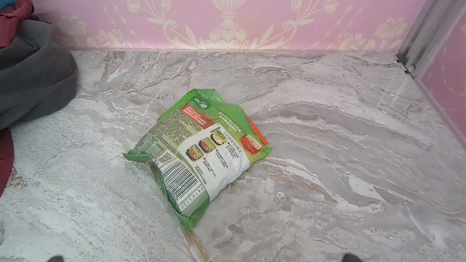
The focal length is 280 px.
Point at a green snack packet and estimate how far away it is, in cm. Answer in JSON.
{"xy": [202, 144], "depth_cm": 29.8}
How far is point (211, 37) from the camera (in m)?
0.490
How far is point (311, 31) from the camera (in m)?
0.476
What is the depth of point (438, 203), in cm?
28.1
